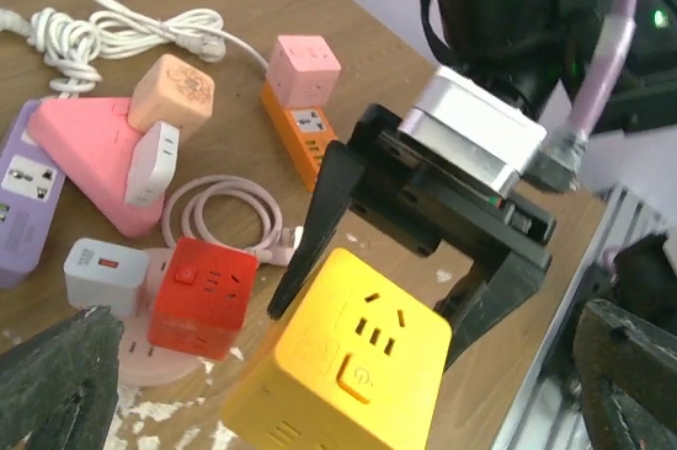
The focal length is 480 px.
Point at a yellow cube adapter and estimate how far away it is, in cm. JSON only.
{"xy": [342, 375], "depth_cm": 15.8}
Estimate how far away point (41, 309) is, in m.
0.359
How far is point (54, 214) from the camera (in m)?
0.407
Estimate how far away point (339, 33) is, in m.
0.756
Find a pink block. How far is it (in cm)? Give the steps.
Position in the image: (304, 68)
Endpoints: (267, 72), (339, 72)
Size in the image = 339 − 267 = 72 px
Physical size ≈ 8.5 cm
Distance = focal length × physical size / size in the image = 480 × 8.5 / 72 = 56.7 cm
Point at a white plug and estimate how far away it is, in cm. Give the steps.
Position in the image: (154, 160)
Endpoints: (143, 207), (163, 122)
Size in the image = √((163 − 143)² + (207 − 122)²) = 87 px
Physical size ≈ 7.0 cm
Distance = focal length × physical size / size in the image = 480 × 7.0 / 87 = 38.6 cm
